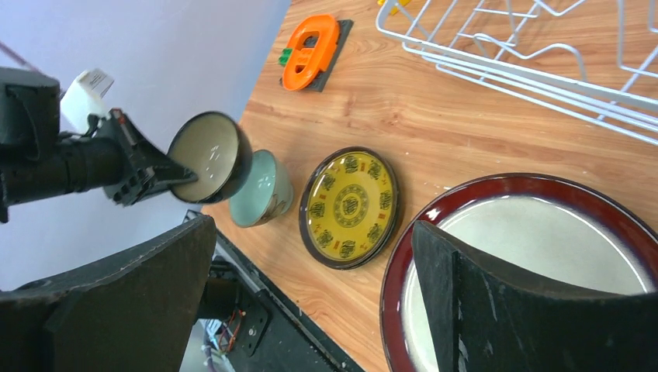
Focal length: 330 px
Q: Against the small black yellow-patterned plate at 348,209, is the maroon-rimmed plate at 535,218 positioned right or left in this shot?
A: right
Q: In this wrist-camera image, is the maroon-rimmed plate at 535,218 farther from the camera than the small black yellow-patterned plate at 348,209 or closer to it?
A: closer
